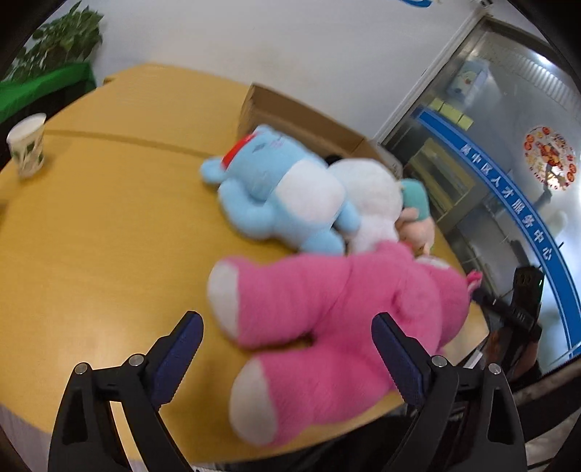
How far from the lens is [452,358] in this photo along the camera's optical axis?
34.8 centimetres

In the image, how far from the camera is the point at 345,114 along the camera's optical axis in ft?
3.396

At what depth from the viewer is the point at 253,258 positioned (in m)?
0.256

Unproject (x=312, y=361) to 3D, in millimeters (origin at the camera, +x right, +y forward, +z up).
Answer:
(19, 161, -87)

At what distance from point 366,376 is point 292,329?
0.074 m

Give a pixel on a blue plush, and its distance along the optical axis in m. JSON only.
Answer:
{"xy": [280, 185], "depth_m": 0.252}

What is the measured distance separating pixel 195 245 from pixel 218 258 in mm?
28

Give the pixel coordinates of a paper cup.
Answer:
(27, 143)

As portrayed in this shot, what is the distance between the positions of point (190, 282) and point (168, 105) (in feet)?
1.488

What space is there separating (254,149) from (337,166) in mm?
144

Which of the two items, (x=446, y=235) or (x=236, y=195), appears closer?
(x=236, y=195)

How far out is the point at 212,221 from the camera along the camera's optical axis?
0.257m

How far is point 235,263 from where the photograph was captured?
0.179 m

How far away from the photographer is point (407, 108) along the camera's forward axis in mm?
998

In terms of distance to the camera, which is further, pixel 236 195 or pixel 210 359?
pixel 236 195

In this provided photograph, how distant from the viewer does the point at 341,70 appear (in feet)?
2.687

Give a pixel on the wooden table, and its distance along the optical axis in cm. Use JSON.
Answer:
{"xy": [109, 236], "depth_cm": 17.4}

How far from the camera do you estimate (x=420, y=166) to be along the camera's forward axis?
1027 mm

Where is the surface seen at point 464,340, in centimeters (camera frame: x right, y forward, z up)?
(46.8, 42.1, -23.9)

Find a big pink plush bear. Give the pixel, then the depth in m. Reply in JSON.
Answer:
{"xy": [338, 308], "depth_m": 0.191}
